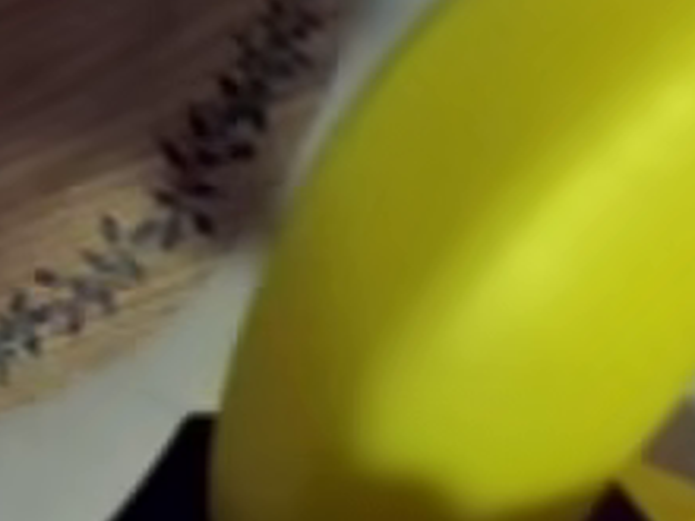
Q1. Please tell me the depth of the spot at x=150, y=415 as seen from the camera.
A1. Roughly 35.9 cm from the viewpoint.

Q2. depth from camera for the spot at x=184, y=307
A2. The spot at x=184, y=307 sits about 35.5 cm away.

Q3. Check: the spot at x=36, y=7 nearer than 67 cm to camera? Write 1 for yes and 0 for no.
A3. 1

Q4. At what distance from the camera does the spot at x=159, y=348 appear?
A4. Somewhere near 35.5 cm.

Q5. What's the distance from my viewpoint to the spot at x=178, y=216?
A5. The camera is 33.5 cm from the spot at x=178, y=216.

